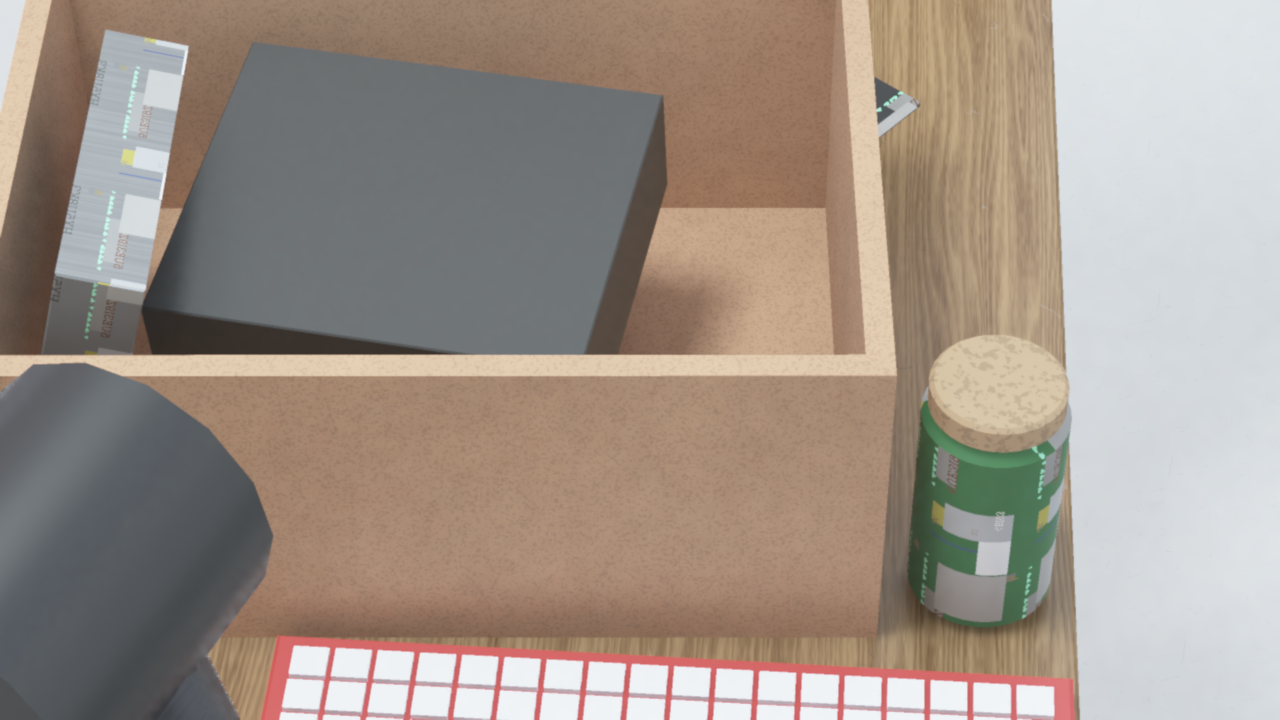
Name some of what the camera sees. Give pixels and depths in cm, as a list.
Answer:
- jar (988, 480): 135.9 cm

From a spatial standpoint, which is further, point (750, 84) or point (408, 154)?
point (750, 84)

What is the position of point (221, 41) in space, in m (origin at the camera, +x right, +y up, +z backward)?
(-0.207, 0.158, -1.555)

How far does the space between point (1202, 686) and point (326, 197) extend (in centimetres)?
126.1

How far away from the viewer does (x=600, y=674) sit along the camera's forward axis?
1.395 meters

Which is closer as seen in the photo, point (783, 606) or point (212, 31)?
point (783, 606)

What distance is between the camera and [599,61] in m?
1.563

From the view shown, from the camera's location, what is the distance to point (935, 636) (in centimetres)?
143.2

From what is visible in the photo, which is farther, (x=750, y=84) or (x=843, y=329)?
(x=750, y=84)

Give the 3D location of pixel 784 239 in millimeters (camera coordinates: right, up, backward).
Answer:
(74, 62, -1616)

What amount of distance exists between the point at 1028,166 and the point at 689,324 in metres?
0.218

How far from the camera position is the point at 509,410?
132.7 centimetres

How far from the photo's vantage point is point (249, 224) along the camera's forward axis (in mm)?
1432

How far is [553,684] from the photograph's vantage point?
4.564ft

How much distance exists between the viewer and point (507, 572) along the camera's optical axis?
1.401 metres

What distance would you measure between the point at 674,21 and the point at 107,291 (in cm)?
34.7

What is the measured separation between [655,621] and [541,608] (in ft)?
0.172

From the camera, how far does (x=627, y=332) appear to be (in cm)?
156.8
